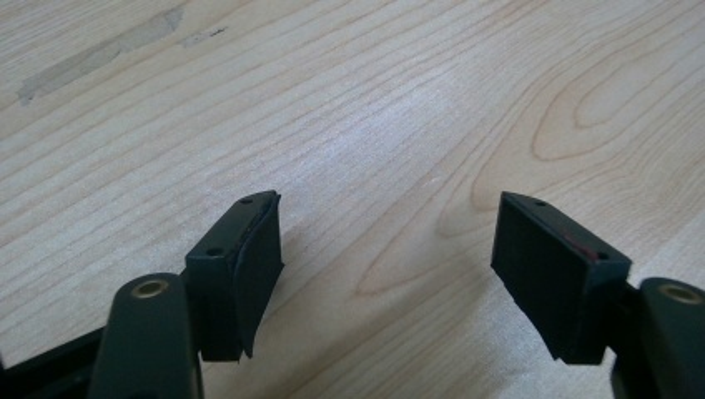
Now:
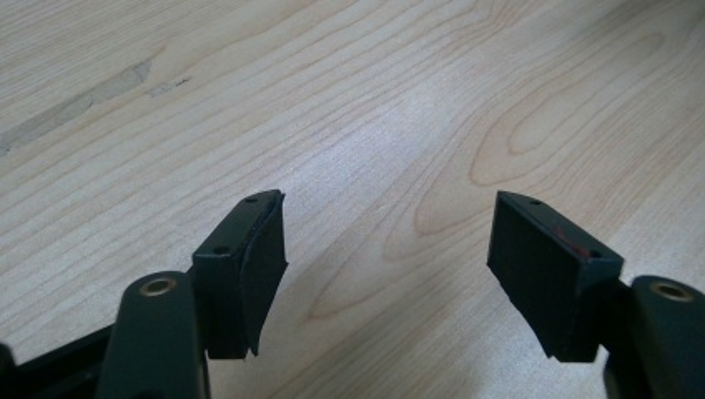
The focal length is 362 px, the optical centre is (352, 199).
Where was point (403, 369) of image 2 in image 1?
[456, 354]
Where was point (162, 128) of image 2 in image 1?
[195, 82]
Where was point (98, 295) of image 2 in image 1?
[129, 258]
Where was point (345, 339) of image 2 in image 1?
[394, 319]
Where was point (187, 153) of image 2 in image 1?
[223, 110]
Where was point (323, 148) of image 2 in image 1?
[371, 112]
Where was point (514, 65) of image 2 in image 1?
[583, 29]
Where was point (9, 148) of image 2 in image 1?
[31, 97]
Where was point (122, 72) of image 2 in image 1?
[151, 18]
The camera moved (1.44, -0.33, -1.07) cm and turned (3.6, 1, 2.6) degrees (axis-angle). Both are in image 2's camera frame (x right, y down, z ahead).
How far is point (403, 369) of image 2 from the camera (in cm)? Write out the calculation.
Same point in image 1: (456, 354)
Lens distortion: small
Without the rotation = (456, 354) rotated by (-3.6, -1, -2.6) degrees = (460, 376)
Disparity in x = 460 − 403 = 57 px
Pixels from centre = 460 − 352 = 108 px
Depth = (focal length × move right − pixels from centre × move ahead) ÷ disparity = (362 × 1.44 − 108 × (-1.07)) ÷ 57 = (521.28 − (-115.56)) ÷ 57 = 636.84 ÷ 57 = 11.2 cm
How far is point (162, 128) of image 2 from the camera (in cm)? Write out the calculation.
Same point in image 1: (195, 82)
Lens distortion: small
Without the rotation = (195, 82) rotated by (-3.6, -1, -2.6) degrees = (186, 113)
Disparity in x = 186 − 162 = 24 px
Pixels from centre = 186 − 352 = -166 px
Depth = (focal length × move right − pixels from centre × move ahead) ÷ disparity = (362 × 1.44 − (-166) × (-1.07)) ÷ 24 = (521.28 − 177.62) ÷ 24 = 343.66 ÷ 24 = 14.3 cm
